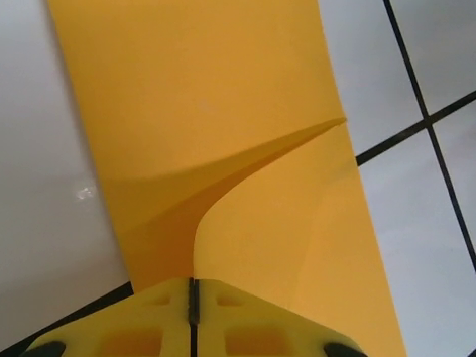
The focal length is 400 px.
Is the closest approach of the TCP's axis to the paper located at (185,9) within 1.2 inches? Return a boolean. False
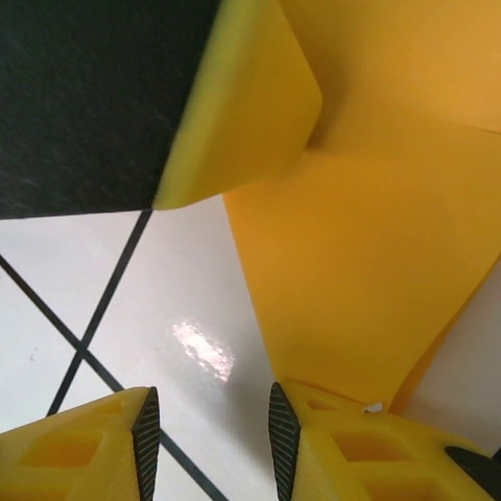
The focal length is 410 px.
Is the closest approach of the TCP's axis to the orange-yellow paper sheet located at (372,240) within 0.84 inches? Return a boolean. False
